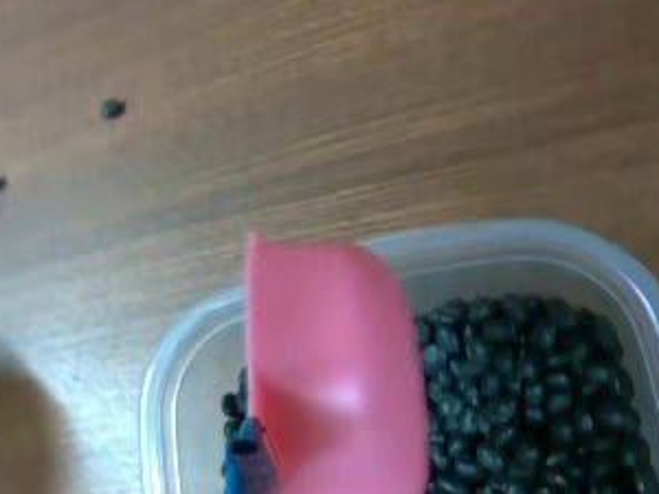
Between the point at [581, 429] and the point at [339, 216], which is at greater depth?
=> The point at [339, 216].
Between the point at [341, 282] and the point at [334, 66], which is at greater depth?
=> The point at [334, 66].
Between the point at [148, 99] and the point at [548, 9], which is at greater depth?
=> The point at [148, 99].
Under 20 cm from the camera, the point at [172, 108]? Write 1 for yes and 0 for no.
=> 0
Distance from the point at [172, 108] to the point at [548, 9] (centimeters)?
=> Roughly 17.1 cm.
